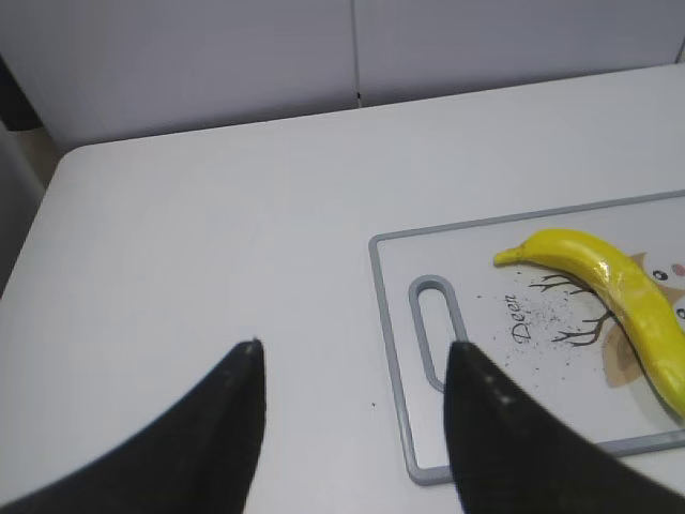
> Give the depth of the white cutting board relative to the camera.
It's 0.425m away.
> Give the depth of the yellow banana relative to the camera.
About 0.398m.
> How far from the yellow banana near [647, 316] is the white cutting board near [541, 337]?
Looks like 0.077m.
